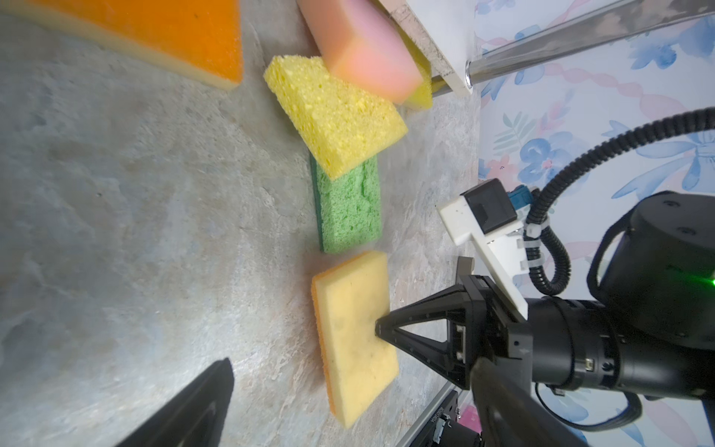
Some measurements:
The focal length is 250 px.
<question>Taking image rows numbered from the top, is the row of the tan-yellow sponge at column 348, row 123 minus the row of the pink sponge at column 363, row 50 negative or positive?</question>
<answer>positive</answer>
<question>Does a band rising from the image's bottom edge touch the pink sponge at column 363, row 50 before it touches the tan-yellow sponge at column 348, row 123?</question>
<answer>no</answer>
